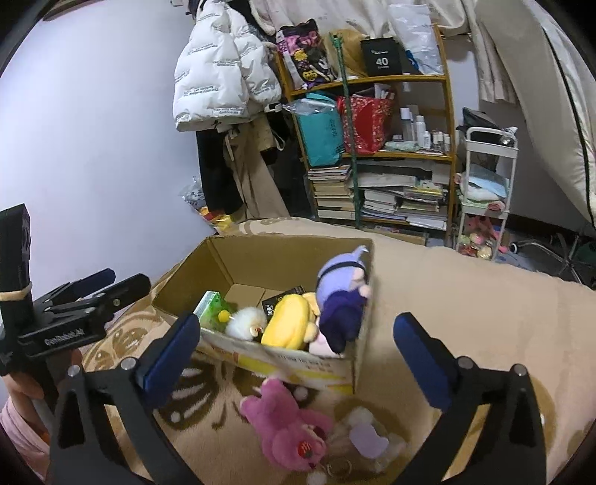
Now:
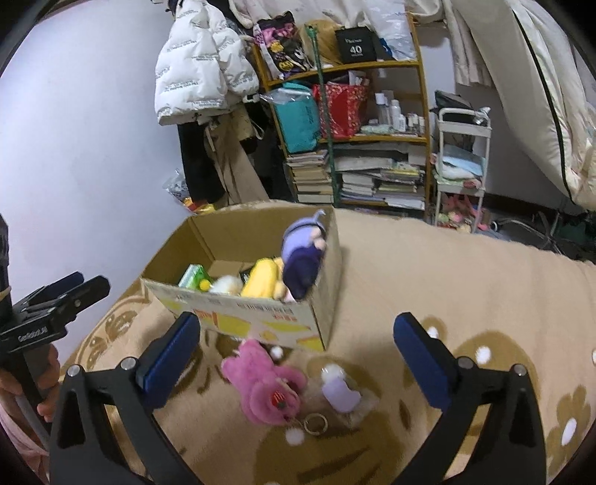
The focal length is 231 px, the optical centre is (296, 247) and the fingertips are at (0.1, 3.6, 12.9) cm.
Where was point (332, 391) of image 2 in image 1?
[359, 436]
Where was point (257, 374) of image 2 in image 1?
[282, 420]
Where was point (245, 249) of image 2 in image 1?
[269, 275]
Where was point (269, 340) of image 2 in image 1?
[294, 381]
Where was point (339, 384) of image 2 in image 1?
[366, 429]
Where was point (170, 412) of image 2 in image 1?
[180, 444]
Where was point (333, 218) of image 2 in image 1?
[374, 254]
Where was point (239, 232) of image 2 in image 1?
[263, 258]
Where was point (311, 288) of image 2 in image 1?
[354, 343]
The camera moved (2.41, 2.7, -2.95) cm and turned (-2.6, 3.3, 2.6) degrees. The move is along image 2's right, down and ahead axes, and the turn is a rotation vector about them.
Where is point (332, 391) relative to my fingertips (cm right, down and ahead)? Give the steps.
Same point in image 1: (359, 436)
Lens distortion: too large to triangulate
Estimated depth ≈ 20.6 cm
Right of the camera ≈ 3.8 cm
Down from the camera ≈ 15.1 cm
From the fingertips = (right, down, depth) − fingertips = (3.8, 15.1, 20.6) − (0.1, 3.6, 12.9) = (3.7, 11.5, 7.7) cm
Between the fingers? no
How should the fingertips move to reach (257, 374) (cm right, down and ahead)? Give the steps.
Same point in image 1: (282, 420)
Lens distortion: too large to triangulate
Estimated depth ≈ 21.3 cm
Right of the camera ≈ -4.1 cm
Down from the camera ≈ 13.2 cm
From the fingertips = (right, down, depth) − fingertips = (-4.1, 13.2, 21.3) − (0.1, 3.6, 12.9) = (-4.2, 9.6, 8.4) cm
Between the fingers? no
